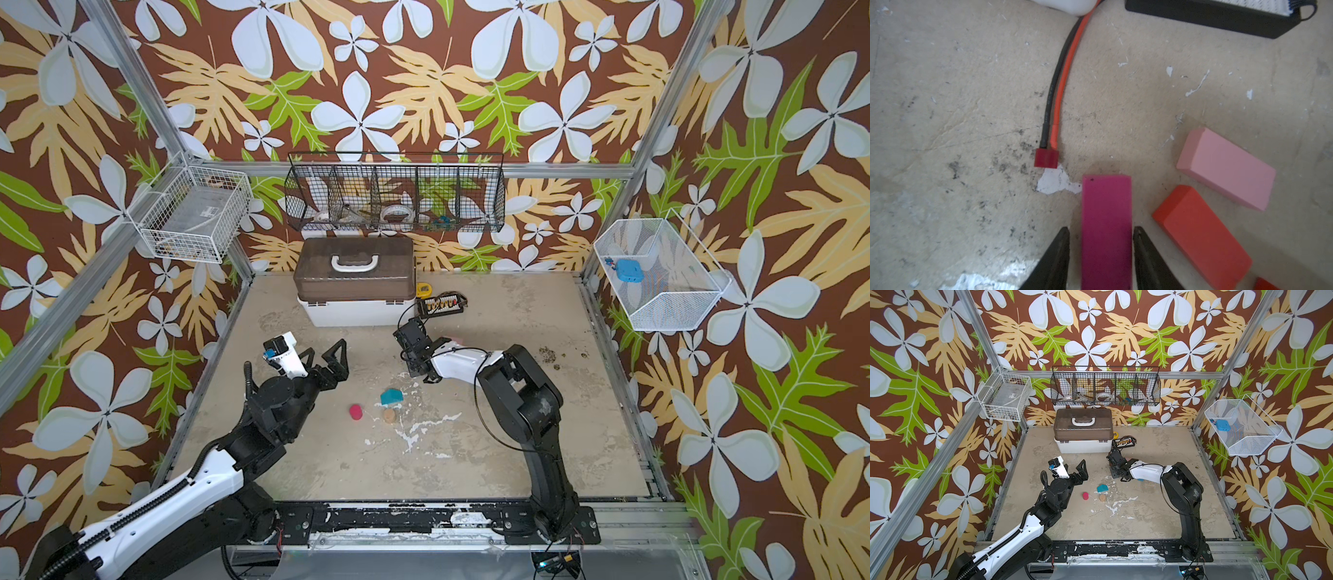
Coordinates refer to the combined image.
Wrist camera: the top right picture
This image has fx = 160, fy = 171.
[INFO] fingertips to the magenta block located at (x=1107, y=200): 0.9 inches.
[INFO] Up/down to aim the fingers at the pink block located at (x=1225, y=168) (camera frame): Up.
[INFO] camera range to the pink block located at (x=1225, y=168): 4.2 inches.
